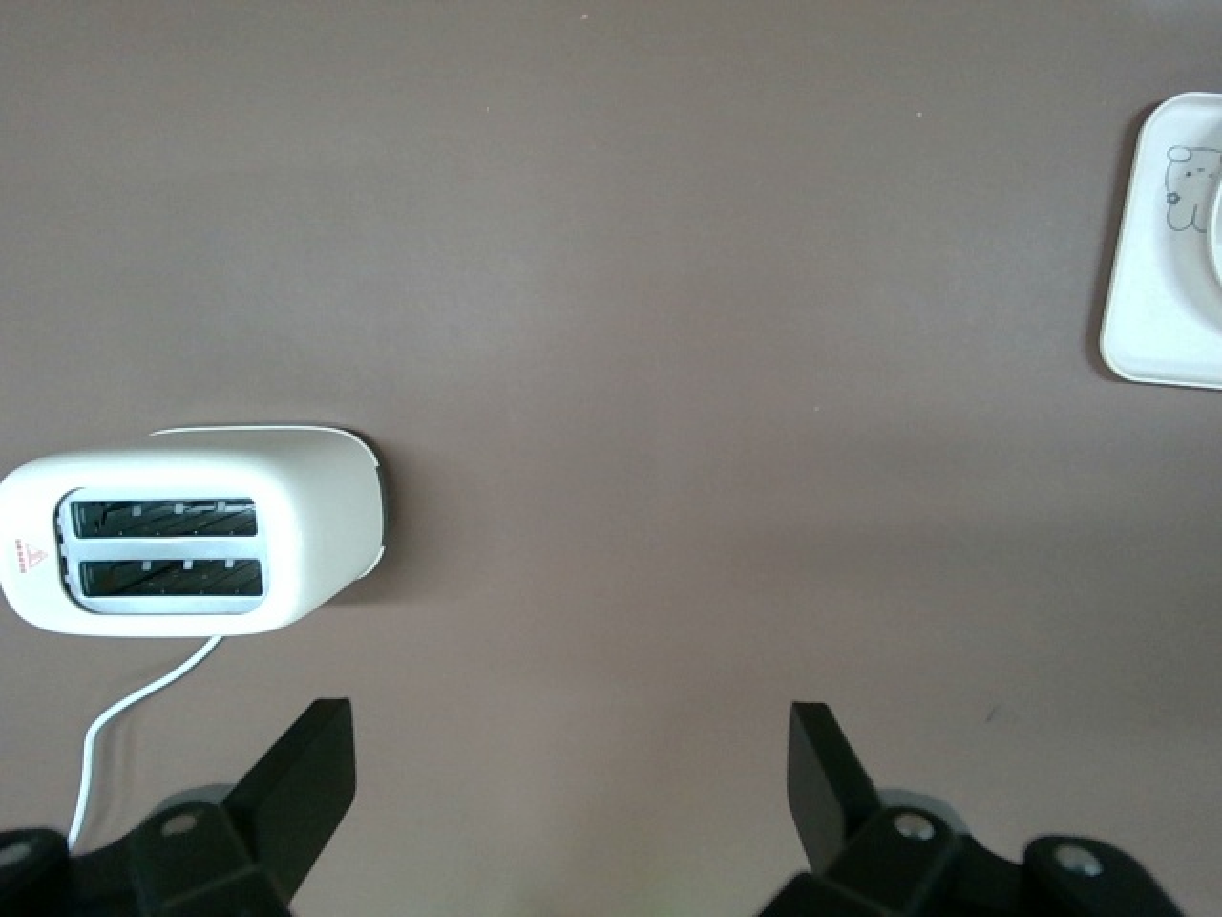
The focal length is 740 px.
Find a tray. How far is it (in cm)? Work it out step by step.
Pixel: (1167, 268)
Edges: (1159, 106), (1159, 384)
Size in the image = 384 − 106 = 278 px
Real size ≈ 21.6 cm
Depth = focal length × real size ÷ size in the image = 740 × 21.6 ÷ 278 = 57.5 cm
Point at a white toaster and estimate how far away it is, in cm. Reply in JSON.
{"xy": [191, 535], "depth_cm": 51.1}
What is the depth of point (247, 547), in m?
0.496
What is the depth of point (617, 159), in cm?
59.7
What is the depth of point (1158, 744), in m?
0.654
